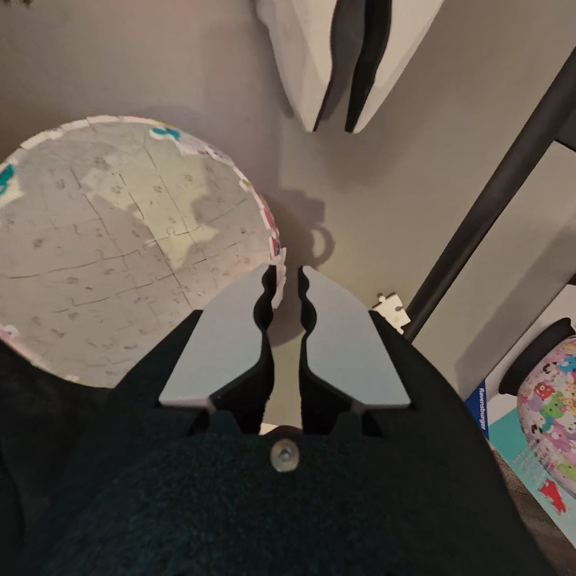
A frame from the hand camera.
Prompt: Which one's nearer, the surface at (235, 251) or the surface at (281, 320)?
Response: The surface at (235, 251), it seems.

Prompt: From this vantage point, how far off is the surface at (337, 239)?
Response: 19.7 centimeters.

Prompt: For my depth test, please say which of the surface at (239, 257) and the surface at (37, 274) is the farther object.
Response: The surface at (239, 257) is more distant.

Prompt: Depth check: is the surface at (514, 170) in front of the surface at (198, 572) from the camera's point of view? Yes or no?
Response: no

Prompt: Please estimate how far the surface at (239, 257) lies from the surface at (514, 170).
Response: Best guess: 21.2 centimeters.

Prompt: Checking: how far is the surface at (198, 572) from the surface at (281, 320)?
Response: The distance is about 18.7 centimeters.

